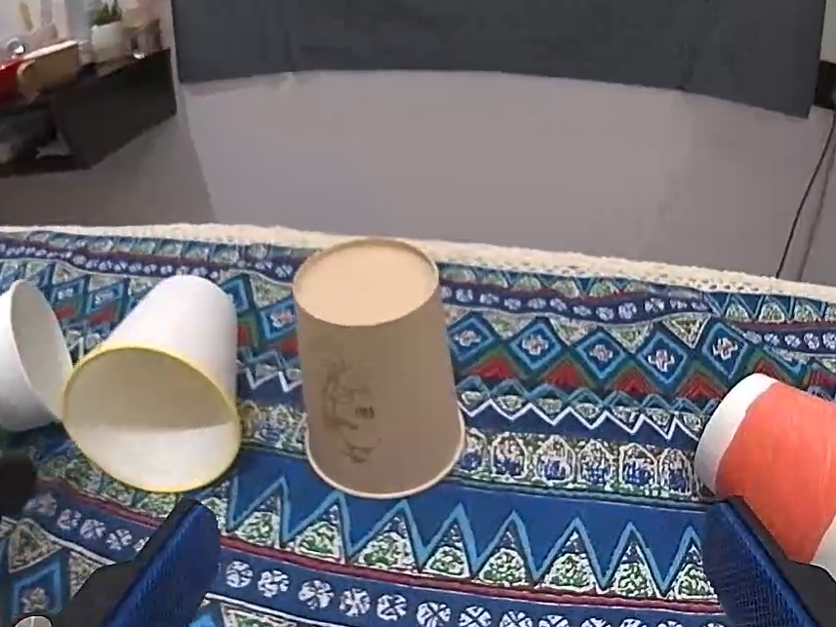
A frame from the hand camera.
Is the width of the brown cup @ (386, 428) too great for fingers that open to 4 cm? Answer: yes
Which way must the white cup @ (153, 402) move to reach the brown cup @ (386, 428), left or right? Answer: right
